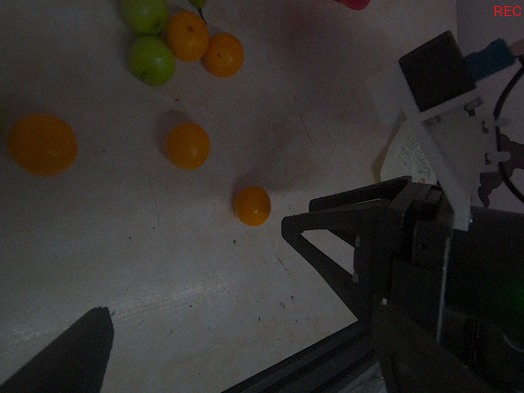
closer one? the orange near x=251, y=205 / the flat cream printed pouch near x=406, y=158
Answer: the orange
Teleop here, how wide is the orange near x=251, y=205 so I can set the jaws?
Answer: about 32 millimetres
